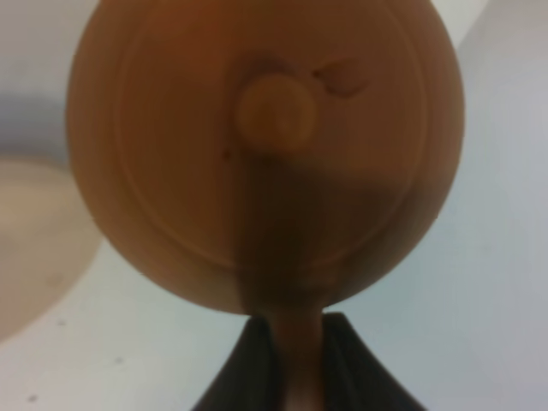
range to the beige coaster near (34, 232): 21.8 centimeters
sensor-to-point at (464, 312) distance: 49.3 centimeters
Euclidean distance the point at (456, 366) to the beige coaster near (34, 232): 42.6 centimeters
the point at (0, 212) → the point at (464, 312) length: 41.8 centimeters
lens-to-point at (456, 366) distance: 51.0 centimeters
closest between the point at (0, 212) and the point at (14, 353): the point at (0, 212)
